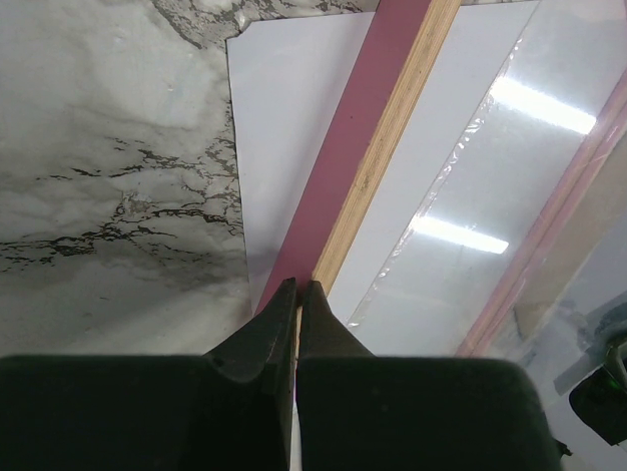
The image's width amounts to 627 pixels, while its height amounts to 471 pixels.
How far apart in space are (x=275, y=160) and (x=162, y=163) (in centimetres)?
3.9

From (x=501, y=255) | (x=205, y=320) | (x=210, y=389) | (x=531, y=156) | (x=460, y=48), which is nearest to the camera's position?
(x=210, y=389)

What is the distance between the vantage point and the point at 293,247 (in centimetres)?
15.3

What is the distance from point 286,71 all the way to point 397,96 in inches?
1.43

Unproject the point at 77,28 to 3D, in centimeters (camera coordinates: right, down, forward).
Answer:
(-5.0, -4.4, 8.4)

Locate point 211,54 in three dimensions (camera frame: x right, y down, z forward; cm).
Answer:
(-2.7, -4.8, 10.5)

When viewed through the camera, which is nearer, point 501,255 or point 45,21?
point 45,21

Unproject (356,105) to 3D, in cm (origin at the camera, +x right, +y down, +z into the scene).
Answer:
(1.5, -4.5, 13.6)

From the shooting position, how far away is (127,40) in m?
0.091

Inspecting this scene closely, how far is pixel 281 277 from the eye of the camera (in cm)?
15.6

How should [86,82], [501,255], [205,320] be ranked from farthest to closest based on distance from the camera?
1. [501,255]
2. [205,320]
3. [86,82]

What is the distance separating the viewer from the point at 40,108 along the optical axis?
0.284 ft

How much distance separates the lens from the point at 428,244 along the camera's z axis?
0.818ft

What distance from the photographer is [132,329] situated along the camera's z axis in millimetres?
131

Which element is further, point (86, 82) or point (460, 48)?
point (460, 48)

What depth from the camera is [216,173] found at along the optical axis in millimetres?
123

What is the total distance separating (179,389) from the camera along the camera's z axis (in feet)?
0.105

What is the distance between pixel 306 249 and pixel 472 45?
122mm

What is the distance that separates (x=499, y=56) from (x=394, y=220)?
97 mm

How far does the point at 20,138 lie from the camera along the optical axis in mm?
87

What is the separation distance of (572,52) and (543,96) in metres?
0.029

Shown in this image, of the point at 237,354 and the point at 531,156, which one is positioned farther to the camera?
the point at 531,156

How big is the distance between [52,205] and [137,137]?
0.088 ft
